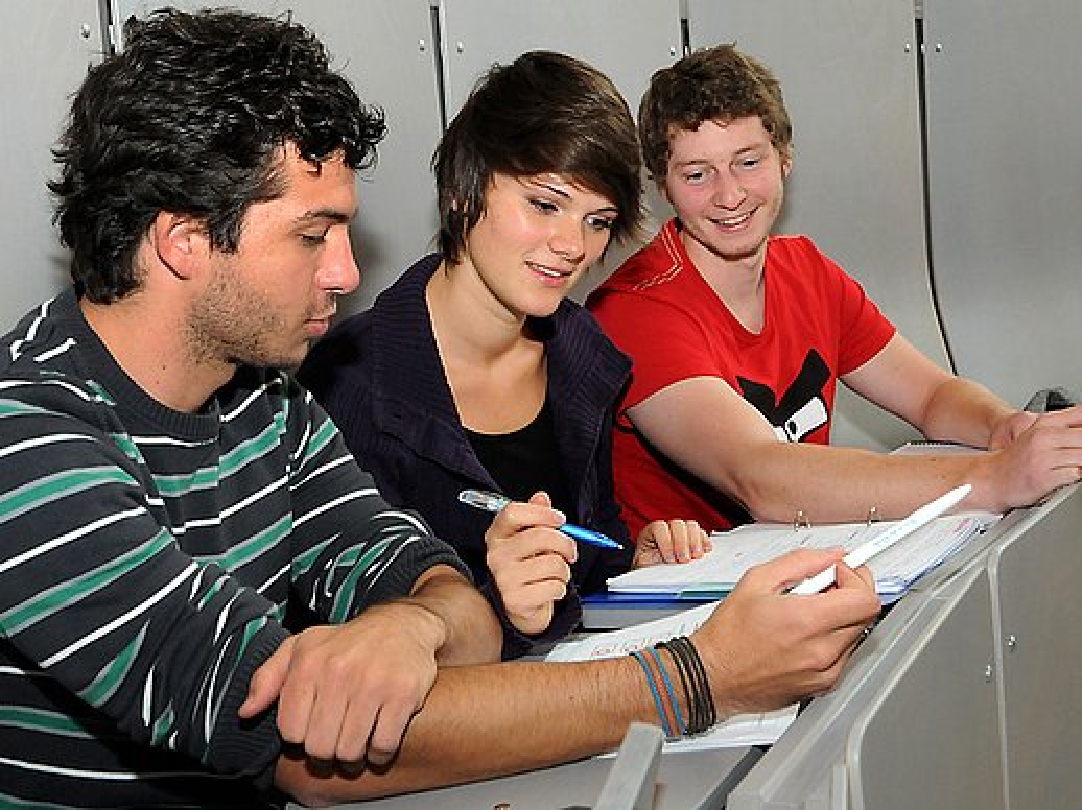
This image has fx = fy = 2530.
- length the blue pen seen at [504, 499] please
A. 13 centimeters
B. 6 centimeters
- A
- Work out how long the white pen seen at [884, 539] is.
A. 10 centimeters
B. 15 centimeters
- B
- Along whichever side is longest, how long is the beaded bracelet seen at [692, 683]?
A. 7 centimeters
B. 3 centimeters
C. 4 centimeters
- A
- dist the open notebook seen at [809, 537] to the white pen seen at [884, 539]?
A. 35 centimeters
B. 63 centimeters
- A
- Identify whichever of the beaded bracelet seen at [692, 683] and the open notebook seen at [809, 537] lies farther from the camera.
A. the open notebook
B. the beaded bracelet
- A
